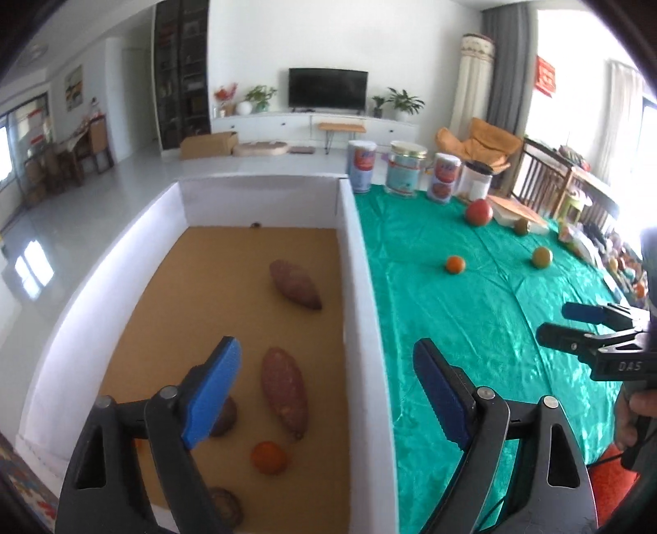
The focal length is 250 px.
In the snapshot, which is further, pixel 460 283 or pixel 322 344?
pixel 460 283

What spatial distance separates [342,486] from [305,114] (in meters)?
2.916

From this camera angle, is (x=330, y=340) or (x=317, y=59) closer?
(x=330, y=340)

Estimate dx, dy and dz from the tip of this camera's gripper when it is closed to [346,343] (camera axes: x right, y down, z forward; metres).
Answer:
(0.022, 0.039, 0.121)

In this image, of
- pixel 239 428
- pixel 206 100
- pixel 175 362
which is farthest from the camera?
pixel 206 100

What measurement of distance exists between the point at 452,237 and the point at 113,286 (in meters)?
0.577

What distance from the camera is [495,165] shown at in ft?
5.046

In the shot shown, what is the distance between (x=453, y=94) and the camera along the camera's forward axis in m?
2.173

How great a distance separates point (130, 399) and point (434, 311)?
1.290 feet

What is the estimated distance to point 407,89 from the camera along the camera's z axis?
222.7 centimetres

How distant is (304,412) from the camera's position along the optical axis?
7.68 inches

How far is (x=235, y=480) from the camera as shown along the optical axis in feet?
0.511

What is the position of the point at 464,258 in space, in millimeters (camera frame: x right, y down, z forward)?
(253, -23, 411)

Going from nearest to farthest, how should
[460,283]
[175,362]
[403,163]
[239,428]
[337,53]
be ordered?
[239,428] → [175,362] → [460,283] → [403,163] → [337,53]

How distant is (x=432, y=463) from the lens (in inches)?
6.87

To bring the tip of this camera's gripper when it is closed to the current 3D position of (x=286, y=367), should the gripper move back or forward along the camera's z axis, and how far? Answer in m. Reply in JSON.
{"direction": "forward", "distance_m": 0.091}

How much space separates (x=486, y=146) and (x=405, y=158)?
218.3 cm

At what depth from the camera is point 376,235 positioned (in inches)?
17.45

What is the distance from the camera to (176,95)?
2139 millimetres

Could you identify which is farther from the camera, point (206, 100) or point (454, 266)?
point (206, 100)

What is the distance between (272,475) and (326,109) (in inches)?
119.58

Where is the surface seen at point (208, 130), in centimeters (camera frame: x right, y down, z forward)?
(-141.7, -172.1, 250.9)

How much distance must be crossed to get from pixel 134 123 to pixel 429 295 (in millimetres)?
4579

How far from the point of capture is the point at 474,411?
0.061m

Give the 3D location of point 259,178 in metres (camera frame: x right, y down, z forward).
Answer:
(-0.105, -0.150, 0.378)

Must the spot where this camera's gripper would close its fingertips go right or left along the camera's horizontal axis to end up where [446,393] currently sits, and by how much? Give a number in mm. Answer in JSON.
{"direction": "right", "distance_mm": 43}

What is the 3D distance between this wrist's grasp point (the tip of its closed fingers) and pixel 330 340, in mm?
153
